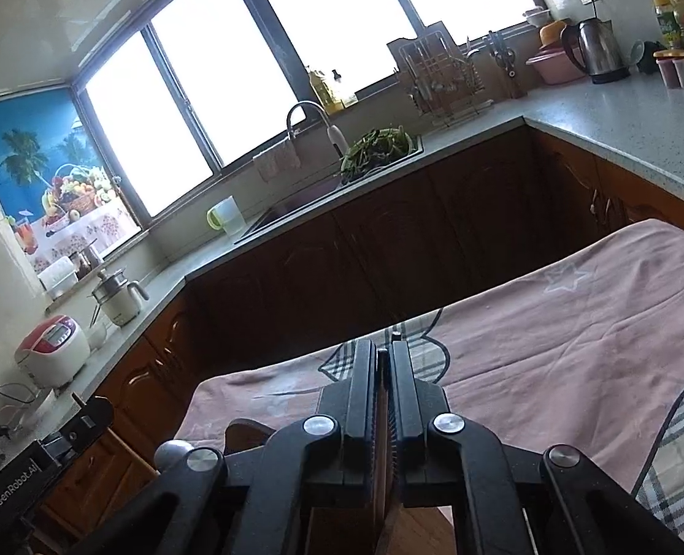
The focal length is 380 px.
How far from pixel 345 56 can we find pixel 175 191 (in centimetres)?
128.9

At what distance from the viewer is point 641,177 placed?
0.429 meters

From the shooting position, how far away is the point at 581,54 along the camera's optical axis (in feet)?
2.992

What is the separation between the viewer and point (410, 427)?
0.079m

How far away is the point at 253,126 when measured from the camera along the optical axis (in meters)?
1.900

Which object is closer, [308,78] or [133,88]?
[308,78]

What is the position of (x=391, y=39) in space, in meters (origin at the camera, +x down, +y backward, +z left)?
(-1.150, -1.558, -0.217)

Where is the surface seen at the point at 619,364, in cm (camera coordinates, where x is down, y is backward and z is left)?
(8.3, -26.5, -24.4)

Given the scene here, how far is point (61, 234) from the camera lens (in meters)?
1.616

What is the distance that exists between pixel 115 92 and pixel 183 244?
1.121 m

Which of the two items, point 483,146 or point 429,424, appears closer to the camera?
point 429,424

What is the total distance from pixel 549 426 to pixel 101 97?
2.736 meters

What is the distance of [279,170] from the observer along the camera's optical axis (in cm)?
175.7

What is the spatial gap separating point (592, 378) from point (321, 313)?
122.3cm

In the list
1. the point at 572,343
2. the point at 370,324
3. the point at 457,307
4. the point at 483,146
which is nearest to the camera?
the point at 572,343

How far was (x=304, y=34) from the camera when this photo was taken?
5.316 ft

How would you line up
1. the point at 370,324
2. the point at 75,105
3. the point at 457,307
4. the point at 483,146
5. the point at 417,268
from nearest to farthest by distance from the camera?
1. the point at 457,307
2. the point at 483,146
3. the point at 417,268
4. the point at 370,324
5. the point at 75,105

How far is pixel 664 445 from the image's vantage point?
0.591 feet

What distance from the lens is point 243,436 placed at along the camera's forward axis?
186 mm

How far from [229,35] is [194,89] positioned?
0.371 m

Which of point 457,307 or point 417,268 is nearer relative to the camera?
point 457,307

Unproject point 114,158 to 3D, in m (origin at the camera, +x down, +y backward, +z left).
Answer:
(-0.738, -2.063, 1.510)

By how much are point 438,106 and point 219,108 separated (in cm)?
122.0
